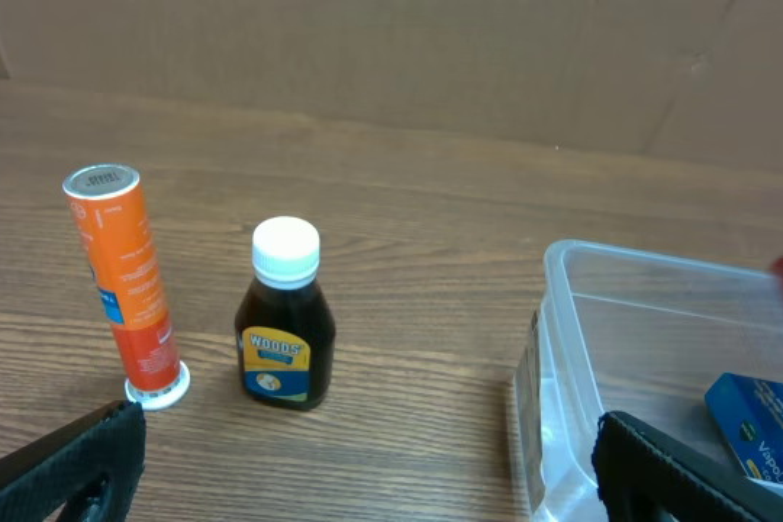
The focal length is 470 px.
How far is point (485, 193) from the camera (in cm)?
48.4
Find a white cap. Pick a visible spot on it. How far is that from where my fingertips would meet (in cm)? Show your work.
Where the fingertips would meet: pixel (363, 428), depth: about 9.5 cm
White cap: pixel (284, 234), depth: about 20.8 cm
Ahead = object depth - fingertip depth = 20.8 - 9.5 = 11.3 cm
Right of the fingertips: about -3.6 cm
Down from the fingertips: about -4.6 cm
Total distance = sqrt(ahead^2 + right^2 + down^2) = sqrt(11.3^2 + (-3.6)^2 + (-4.6)^2) = 12.7 cm
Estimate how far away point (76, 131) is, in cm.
49.0
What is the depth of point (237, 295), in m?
0.33
